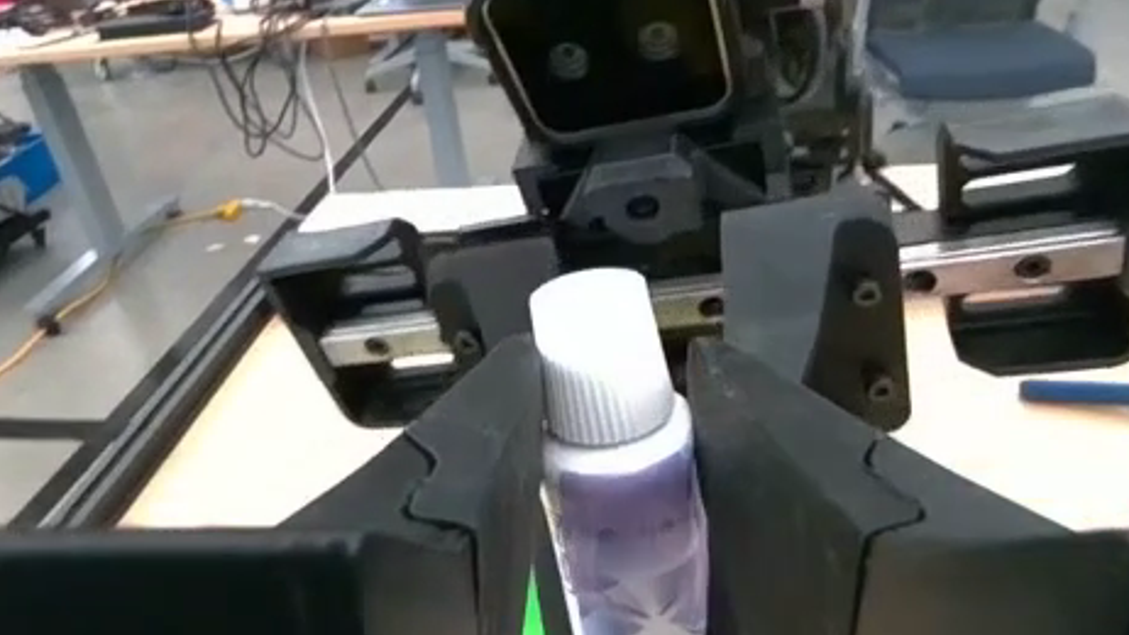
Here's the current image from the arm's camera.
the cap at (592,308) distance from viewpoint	9.8 cm
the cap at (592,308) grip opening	1.4 cm
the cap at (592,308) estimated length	2.2 cm
